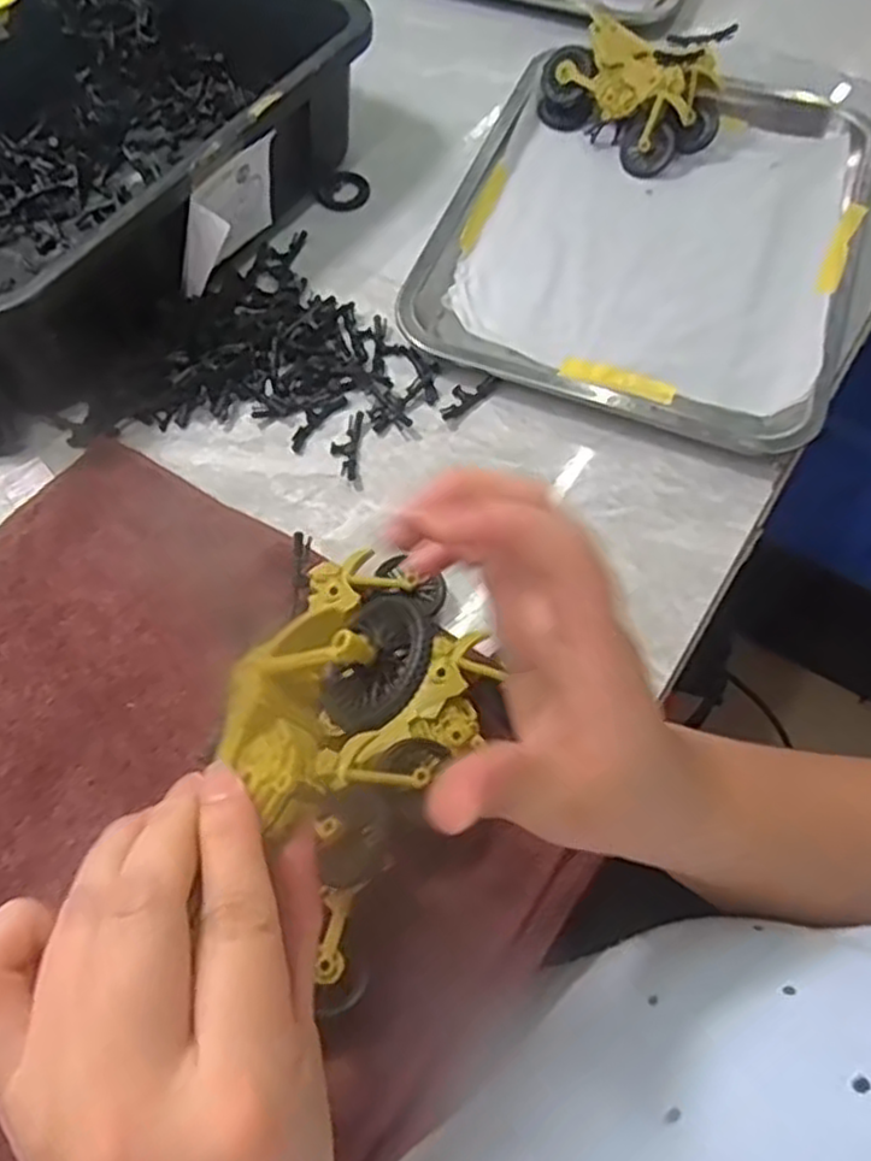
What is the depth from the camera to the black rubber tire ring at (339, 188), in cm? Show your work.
Edge pixels: (315, 192), (370, 192)
Actual size across the view ≈ 4.0 cm
Size in pixels = 370 - 315 = 55 px
Focal length ≈ 850 px
Depth = focal length × actual size / size in pixels = 850 × 4.0 / 55 = 61.8 cm
